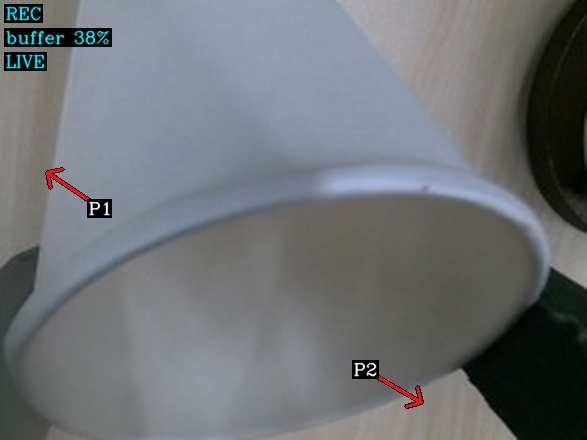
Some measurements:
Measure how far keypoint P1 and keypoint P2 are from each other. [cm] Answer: About 17.4 cm.
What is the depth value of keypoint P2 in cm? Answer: About 22.8 cm.
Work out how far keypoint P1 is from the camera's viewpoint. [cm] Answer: About 17.1 cm.
